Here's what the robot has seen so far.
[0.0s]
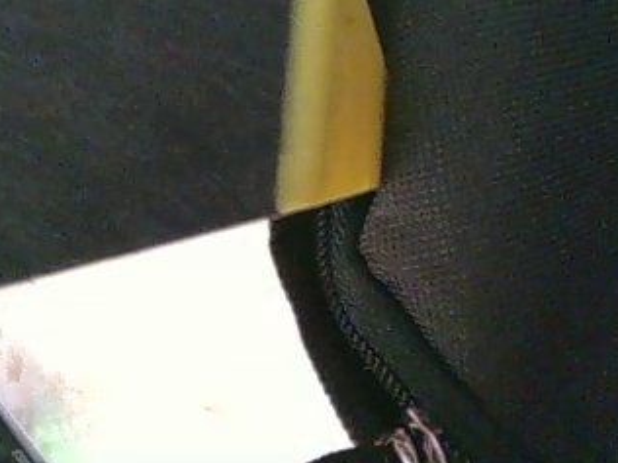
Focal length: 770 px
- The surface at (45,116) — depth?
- About 2.7 in
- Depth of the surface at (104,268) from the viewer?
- About 14.2 in
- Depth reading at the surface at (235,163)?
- About 3.2 in
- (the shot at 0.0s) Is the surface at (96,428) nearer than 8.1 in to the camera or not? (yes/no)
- No
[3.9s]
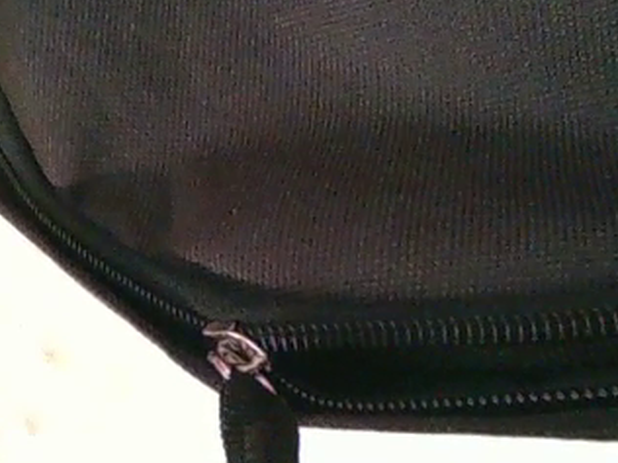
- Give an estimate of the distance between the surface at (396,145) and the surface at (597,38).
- About 1.5 in
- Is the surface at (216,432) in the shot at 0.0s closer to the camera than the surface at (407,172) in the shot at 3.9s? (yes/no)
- No
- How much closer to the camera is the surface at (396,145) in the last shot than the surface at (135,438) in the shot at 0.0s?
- 8.0 in
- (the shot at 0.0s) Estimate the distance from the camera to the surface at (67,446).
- About 14.8 in
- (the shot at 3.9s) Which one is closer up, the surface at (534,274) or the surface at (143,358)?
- The surface at (534,274)
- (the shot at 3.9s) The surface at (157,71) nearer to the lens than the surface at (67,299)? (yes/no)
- Yes
